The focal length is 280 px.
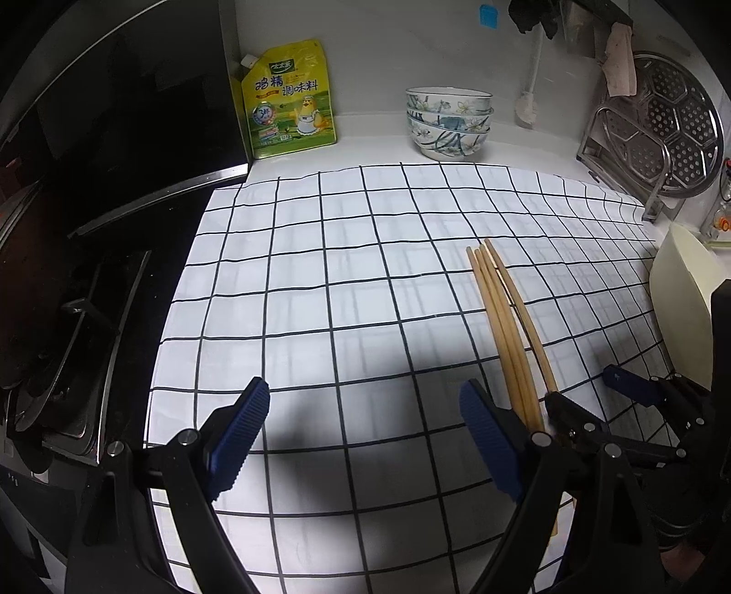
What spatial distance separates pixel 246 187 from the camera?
0.279 meters

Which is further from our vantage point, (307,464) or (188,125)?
(188,125)

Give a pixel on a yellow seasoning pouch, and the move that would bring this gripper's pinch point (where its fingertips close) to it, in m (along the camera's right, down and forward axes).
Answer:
[290, 98], offset (-0.106, -0.332, 0.179)

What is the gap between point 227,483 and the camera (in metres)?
0.064

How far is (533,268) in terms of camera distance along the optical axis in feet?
0.738

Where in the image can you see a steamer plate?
[663, 133]

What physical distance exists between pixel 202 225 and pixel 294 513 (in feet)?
0.870

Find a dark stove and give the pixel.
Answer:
[92,274]

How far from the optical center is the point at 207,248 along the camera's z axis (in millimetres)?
229

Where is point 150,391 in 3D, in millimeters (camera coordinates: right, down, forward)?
(-150, 59, 147)

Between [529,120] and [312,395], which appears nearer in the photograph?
[312,395]

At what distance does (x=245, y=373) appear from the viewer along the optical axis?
0.550 ft

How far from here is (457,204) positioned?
0.273 metres

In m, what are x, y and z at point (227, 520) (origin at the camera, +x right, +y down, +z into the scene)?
(-0.079, 0.124, 0.112)

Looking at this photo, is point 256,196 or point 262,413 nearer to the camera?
point 262,413

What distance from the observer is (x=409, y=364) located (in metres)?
0.174

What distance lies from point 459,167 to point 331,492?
343 mm

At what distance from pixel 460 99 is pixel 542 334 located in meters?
0.268

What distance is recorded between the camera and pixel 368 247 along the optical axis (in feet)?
0.766

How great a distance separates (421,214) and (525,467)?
242mm
